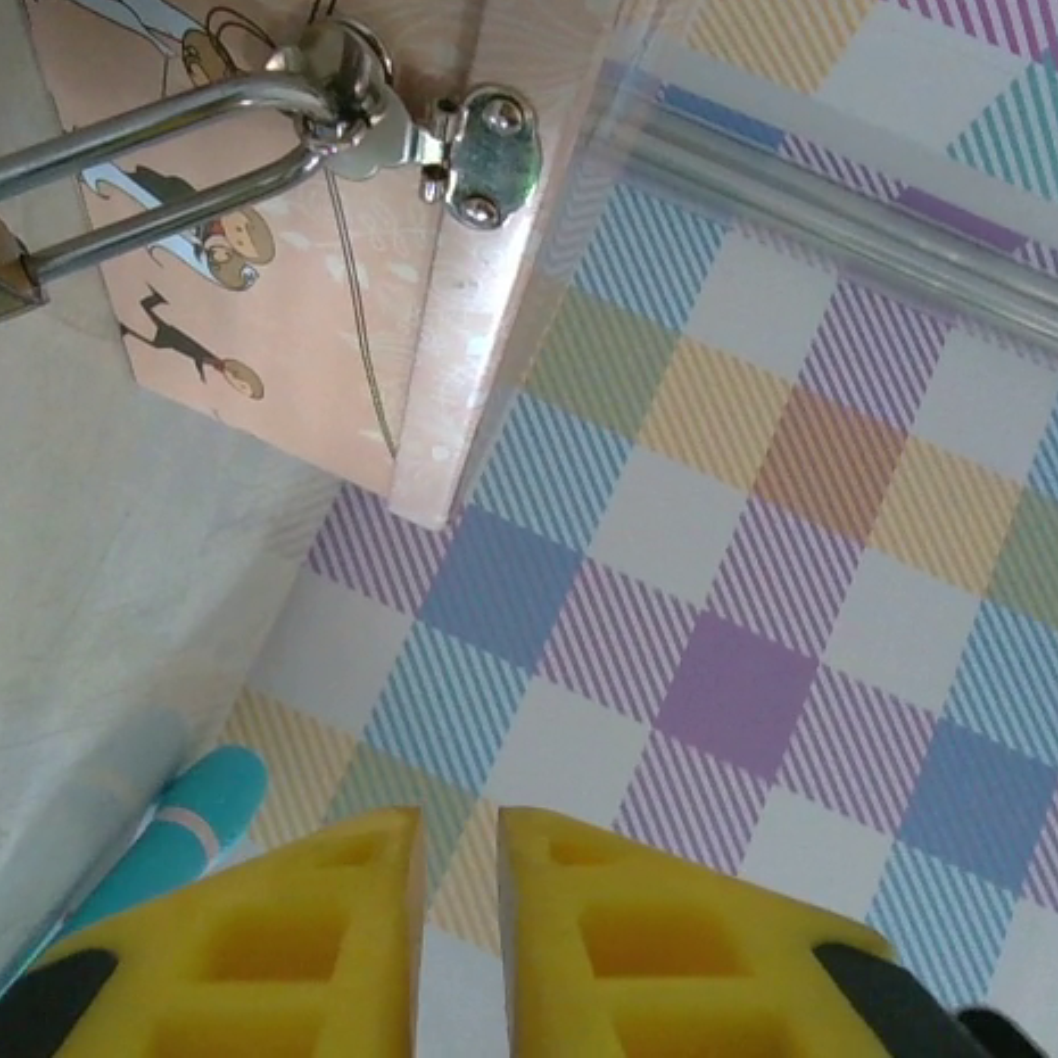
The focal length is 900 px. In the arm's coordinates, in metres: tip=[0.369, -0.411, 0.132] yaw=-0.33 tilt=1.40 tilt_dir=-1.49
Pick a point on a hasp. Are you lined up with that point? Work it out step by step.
Hasp: pixel (469, 151)
Spot straight below the gripper: left of the picture
Error right in the picture ≈ 0.075 m
Error up in the picture ≈ -0.021 m
Picture right, in the arm's axes = (cos(yaw), sin(yaw)) = (cos(-0.33), sin(-0.33)) = (0.946, -0.324)
Picture up, in the arm's axes = (-sin(yaw), cos(yaw)) = (0.324, 0.946)
Move = error right * picture right + error up * picture up = 0.075 * (0.946, -0.324) + (-0.021) * (0.324, 0.946) = (0.064, -0.044) m
New position = tip + move = (0.369, -0.411) + (0.064, -0.044) = (0.433, -0.455) m
Length of the move = sqrt(0.064^2 + (-0.044)^2) = 0.078 m
Lined up (within 0.02 m)? 0.078 >= 0.02, so no
